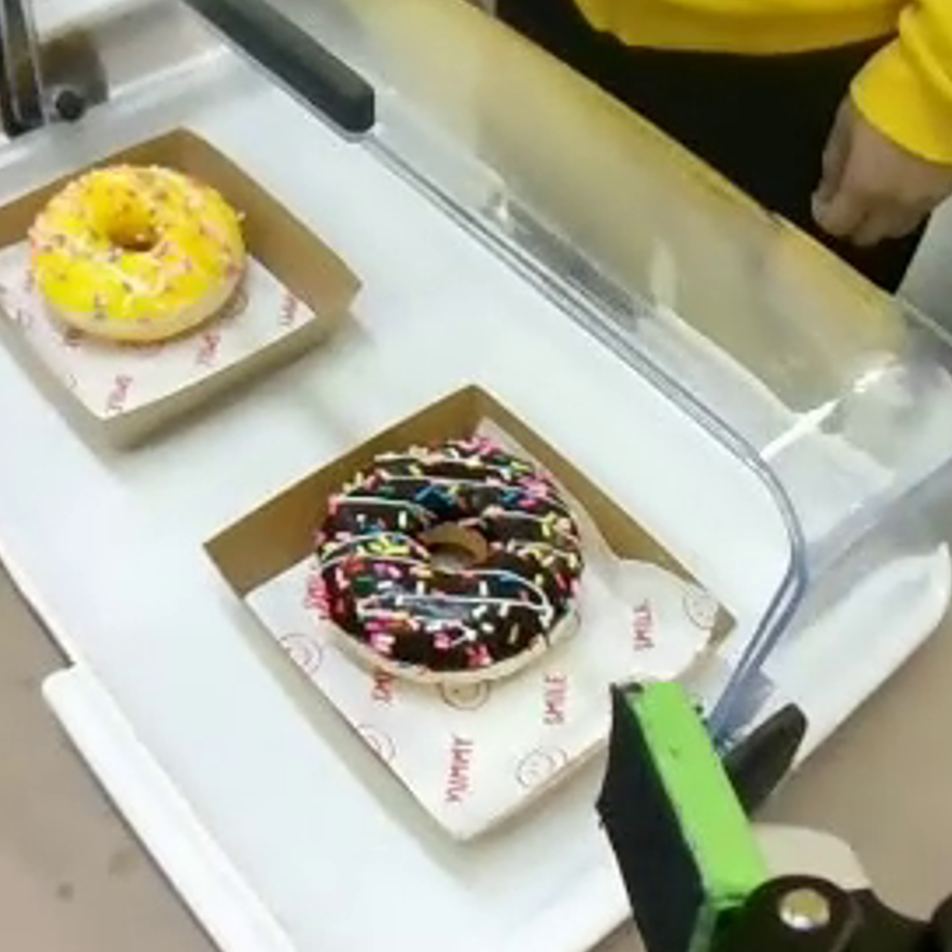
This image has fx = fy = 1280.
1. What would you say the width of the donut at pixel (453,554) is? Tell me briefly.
Probably around 9.3 cm.
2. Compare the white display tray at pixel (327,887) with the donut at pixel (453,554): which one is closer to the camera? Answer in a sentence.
The white display tray is closest.
